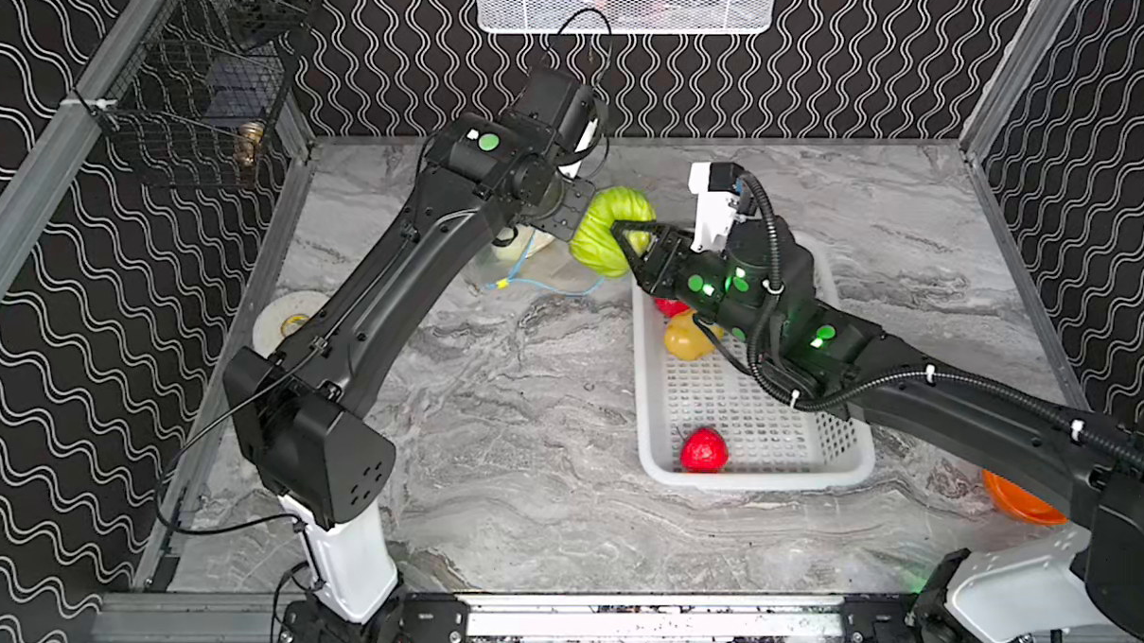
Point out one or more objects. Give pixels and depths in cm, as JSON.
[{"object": "red toy fruit front", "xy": [703, 450], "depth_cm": 82.9}]
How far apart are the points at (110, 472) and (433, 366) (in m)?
0.375
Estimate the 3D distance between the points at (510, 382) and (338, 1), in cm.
62.1
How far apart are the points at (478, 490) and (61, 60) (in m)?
0.650
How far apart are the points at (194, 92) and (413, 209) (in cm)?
62.5
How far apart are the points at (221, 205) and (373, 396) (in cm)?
68.1
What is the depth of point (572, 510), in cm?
85.0
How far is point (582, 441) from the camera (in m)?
0.903
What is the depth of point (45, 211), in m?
0.652
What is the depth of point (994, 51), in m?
1.127
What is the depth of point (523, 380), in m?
0.954
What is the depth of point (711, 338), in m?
0.662
